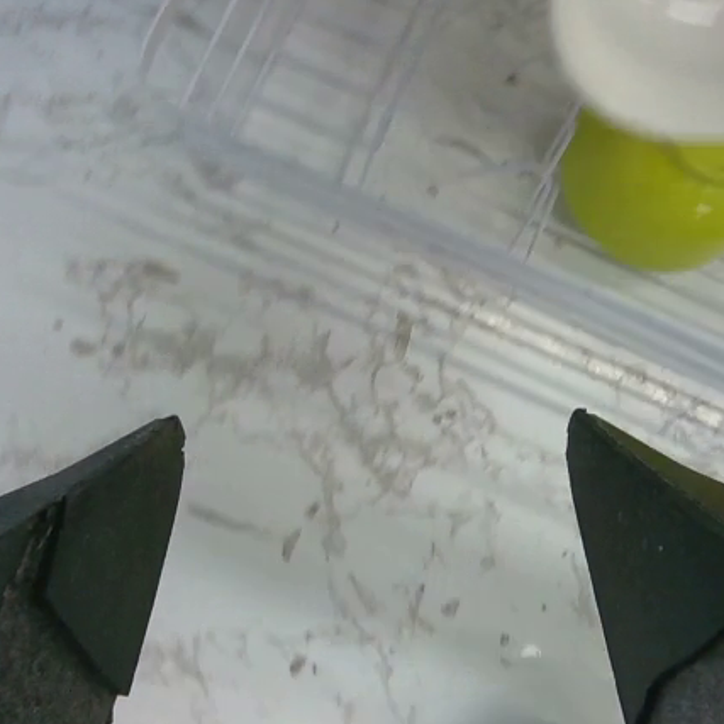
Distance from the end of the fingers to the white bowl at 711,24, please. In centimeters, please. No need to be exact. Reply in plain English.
18 cm away.
